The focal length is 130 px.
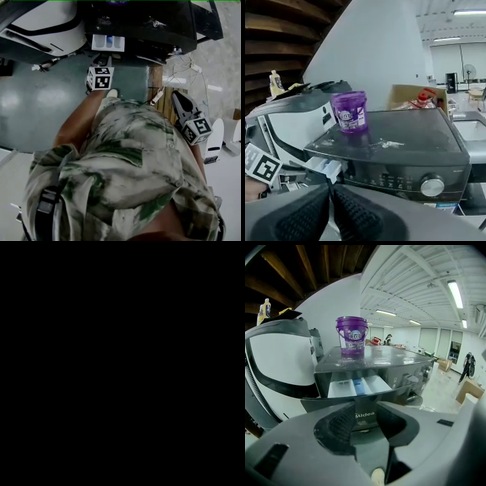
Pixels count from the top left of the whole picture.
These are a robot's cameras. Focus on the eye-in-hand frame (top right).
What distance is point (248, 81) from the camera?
1198 mm

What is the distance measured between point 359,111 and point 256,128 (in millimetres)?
780

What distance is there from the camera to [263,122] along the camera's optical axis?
0.69 metres

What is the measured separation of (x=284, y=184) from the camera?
0.28 meters

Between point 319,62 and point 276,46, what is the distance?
0.75m

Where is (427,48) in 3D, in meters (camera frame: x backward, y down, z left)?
(-5.030, -2.985, -2.733)

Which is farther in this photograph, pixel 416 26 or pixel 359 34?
pixel 416 26

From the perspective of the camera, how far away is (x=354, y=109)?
571 mm

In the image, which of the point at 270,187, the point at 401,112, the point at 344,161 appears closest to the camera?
the point at 270,187

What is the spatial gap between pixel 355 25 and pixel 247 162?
198.4cm

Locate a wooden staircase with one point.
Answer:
[271,4]

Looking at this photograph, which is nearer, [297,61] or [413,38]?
[413,38]

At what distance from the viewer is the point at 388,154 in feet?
1.35

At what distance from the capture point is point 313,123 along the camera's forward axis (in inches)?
30.97

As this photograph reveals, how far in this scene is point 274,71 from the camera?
0.83m

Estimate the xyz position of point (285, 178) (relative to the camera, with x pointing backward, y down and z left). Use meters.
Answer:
(-0.275, 0.157, 0.207)

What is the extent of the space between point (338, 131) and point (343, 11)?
185.7cm

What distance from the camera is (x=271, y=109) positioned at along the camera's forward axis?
0.68 meters
